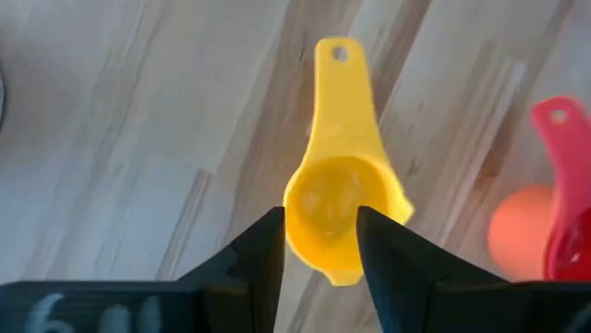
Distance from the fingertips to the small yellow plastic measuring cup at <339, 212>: 0.092 metres.
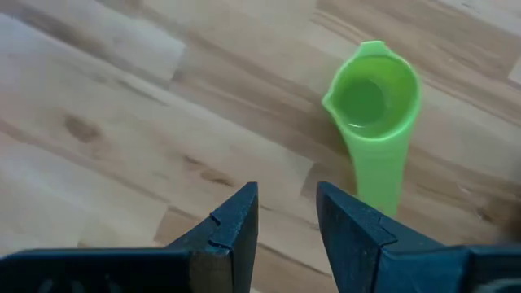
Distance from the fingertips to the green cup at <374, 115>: 0.146 metres.
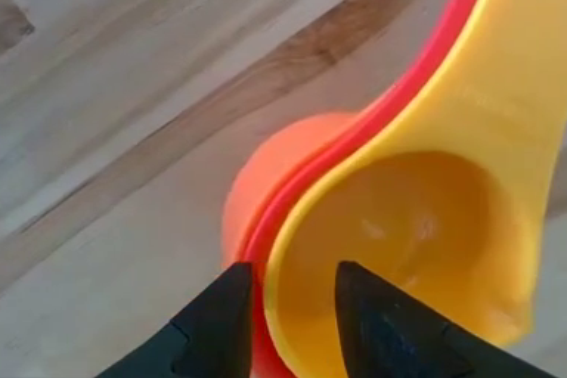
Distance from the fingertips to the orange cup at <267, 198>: 0.021 metres.
